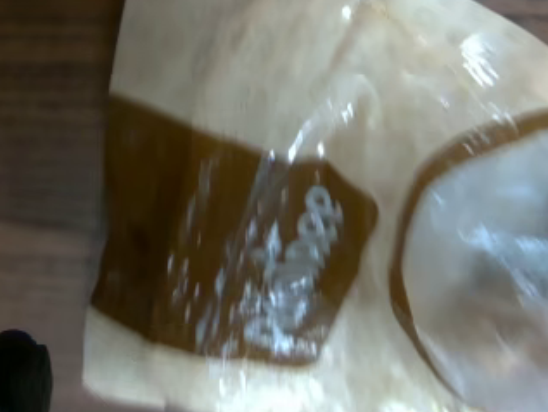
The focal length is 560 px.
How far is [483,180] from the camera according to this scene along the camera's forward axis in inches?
5.70

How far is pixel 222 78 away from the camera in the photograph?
0.459 feet

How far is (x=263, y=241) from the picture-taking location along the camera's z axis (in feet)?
0.503

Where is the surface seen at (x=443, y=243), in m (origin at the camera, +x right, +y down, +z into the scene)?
(0.046, 0.010, 0.152)

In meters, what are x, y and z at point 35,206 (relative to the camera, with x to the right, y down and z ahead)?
(-0.066, 0.000, 0.159)

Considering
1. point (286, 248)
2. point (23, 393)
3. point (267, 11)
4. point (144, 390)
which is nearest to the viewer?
point (23, 393)

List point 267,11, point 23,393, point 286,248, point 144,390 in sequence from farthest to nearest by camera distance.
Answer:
1. point 144,390
2. point 286,248
3. point 267,11
4. point 23,393

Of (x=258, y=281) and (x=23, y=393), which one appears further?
(x=258, y=281)

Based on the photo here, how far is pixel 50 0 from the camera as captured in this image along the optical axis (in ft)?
0.434

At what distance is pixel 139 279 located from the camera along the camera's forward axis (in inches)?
6.51

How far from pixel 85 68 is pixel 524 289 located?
12.9 centimetres

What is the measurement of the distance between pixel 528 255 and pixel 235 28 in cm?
9.7

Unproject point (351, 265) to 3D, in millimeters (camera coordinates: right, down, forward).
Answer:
(22, 16, 157)

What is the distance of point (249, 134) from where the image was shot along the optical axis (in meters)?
0.142

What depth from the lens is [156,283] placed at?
0.163m

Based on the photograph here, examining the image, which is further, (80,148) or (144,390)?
(144,390)

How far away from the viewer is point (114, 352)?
184 millimetres

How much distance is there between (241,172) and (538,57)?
0.080 m

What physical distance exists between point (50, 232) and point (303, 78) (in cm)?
8.5

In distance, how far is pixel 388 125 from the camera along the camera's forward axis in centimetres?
14.1

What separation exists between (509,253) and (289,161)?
0.212 feet

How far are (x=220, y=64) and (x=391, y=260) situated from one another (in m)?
0.070

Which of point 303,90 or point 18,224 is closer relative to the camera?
point 303,90
